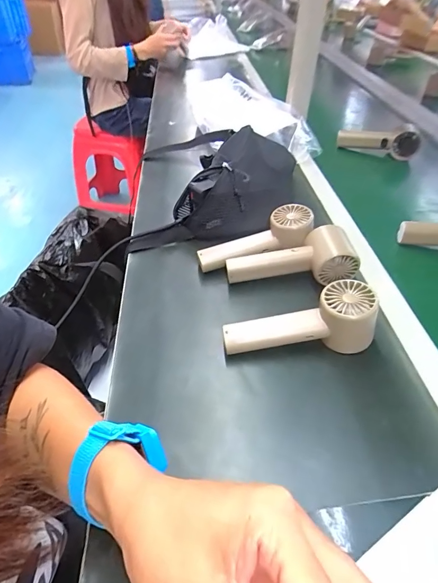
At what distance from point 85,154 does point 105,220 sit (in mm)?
891

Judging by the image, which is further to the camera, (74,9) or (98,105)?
(98,105)

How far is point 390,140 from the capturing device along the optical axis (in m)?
0.73

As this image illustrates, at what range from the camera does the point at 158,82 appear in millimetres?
1240

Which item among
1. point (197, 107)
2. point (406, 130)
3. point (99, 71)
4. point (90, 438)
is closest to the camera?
point (90, 438)

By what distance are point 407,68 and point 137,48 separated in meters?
1.01

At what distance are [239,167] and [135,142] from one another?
1.04 m

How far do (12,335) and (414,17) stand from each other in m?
2.00

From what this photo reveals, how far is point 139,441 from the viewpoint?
23.1 centimetres

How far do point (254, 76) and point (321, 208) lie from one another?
2.722 ft

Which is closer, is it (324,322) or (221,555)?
(221,555)

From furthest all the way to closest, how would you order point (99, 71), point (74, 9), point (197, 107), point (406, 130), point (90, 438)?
point (99, 71) → point (74, 9) → point (197, 107) → point (406, 130) → point (90, 438)

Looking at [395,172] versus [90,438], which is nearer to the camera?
[90,438]

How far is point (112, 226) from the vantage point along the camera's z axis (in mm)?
846

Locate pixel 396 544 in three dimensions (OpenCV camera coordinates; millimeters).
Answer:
(128, 183, 264)

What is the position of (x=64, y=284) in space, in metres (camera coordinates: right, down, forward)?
(-0.312, -0.015, 0.738)

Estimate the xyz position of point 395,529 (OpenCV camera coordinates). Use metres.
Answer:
(0.130, 0.174, 0.267)

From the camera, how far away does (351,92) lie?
145.9 centimetres

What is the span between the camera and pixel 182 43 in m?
1.38

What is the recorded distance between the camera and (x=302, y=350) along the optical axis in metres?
0.39

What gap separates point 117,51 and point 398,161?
1.04m

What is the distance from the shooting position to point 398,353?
1.254 feet

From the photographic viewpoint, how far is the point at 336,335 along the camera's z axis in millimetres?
380
